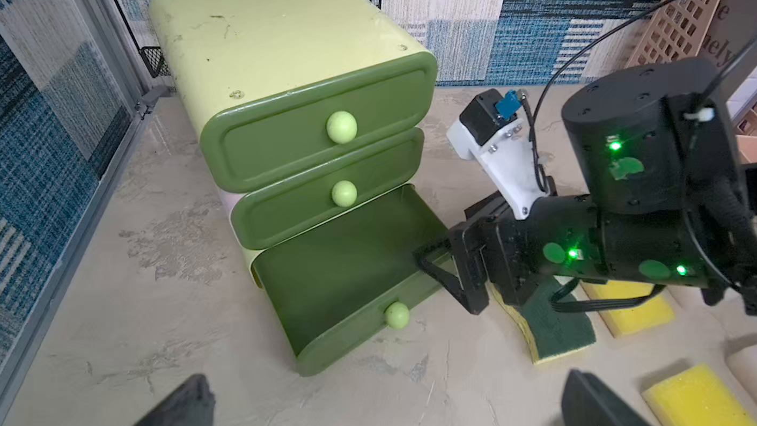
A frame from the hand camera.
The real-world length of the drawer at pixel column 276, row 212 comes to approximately 189 millimetres.
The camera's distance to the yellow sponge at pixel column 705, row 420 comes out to 322 millimetres.
